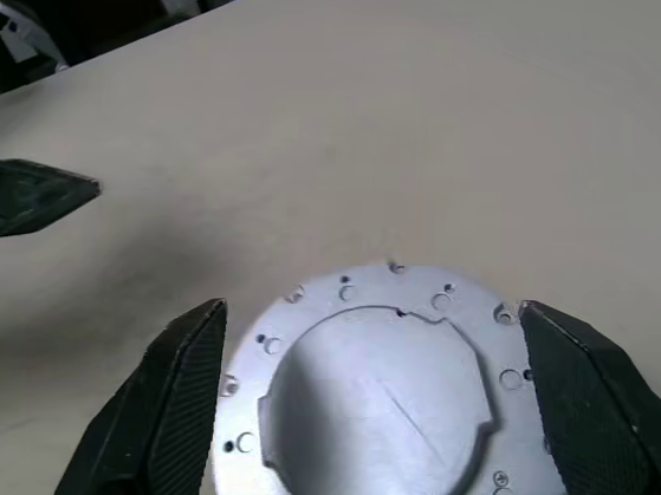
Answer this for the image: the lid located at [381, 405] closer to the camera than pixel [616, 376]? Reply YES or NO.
NO
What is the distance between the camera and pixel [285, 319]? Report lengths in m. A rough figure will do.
The camera is 0.13 meters from pixel [285, 319].
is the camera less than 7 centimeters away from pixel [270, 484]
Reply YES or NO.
NO
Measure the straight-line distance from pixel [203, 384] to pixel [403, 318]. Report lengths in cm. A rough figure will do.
The distance is about 6 centimeters.
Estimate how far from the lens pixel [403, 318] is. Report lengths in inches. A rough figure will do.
Pixel [403, 318] sits about 5 inches away.
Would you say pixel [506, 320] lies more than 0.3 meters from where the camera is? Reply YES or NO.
NO
